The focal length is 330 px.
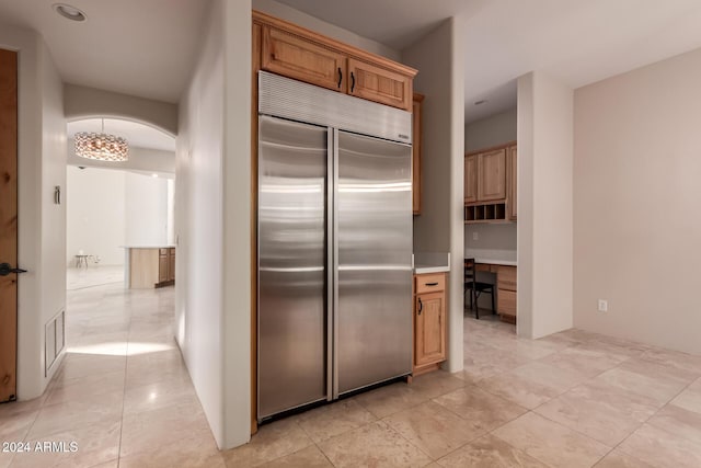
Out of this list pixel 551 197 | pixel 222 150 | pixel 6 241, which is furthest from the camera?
pixel 551 197

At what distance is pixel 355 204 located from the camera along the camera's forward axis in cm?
238

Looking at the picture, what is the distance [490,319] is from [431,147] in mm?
2946

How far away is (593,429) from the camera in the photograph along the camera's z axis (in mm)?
2059

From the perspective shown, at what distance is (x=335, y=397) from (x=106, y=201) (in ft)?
42.8

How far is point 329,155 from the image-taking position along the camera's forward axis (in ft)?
7.33

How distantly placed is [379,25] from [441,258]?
2144 millimetres

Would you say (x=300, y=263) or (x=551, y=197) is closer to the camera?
(x=300, y=263)

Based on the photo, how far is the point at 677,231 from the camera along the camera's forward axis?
136 inches

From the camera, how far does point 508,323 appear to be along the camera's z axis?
4.54 metres

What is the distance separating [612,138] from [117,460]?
535 cm

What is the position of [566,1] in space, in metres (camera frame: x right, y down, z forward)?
(1.73, -1.85, 2.67)

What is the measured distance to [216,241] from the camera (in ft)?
6.45

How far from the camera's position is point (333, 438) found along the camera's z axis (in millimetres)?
1939

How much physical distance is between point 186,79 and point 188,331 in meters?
2.36

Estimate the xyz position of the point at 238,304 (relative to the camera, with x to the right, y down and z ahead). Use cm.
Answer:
(-63, 39, 187)

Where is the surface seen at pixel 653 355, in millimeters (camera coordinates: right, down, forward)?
(3034, 1218, 3346)

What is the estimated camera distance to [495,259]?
5215 millimetres

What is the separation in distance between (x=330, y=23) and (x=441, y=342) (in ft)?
9.76

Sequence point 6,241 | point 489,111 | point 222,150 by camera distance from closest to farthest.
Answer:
point 222,150
point 6,241
point 489,111

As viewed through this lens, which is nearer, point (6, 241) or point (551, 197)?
point (6, 241)

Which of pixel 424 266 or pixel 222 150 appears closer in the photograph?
pixel 222 150

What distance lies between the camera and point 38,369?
2.51 meters
